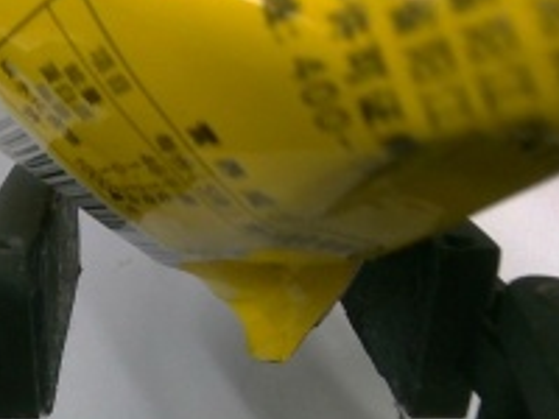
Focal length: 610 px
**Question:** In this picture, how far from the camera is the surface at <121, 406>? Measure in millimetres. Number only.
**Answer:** 136

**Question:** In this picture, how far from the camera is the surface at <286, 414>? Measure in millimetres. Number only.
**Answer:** 138

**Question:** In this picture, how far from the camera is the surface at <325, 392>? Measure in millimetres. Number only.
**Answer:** 141

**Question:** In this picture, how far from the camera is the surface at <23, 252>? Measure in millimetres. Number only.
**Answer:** 68

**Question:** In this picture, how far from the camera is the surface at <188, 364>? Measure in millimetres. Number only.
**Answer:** 142

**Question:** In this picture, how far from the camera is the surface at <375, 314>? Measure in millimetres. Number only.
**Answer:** 92

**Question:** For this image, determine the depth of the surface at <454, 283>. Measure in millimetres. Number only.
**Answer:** 77

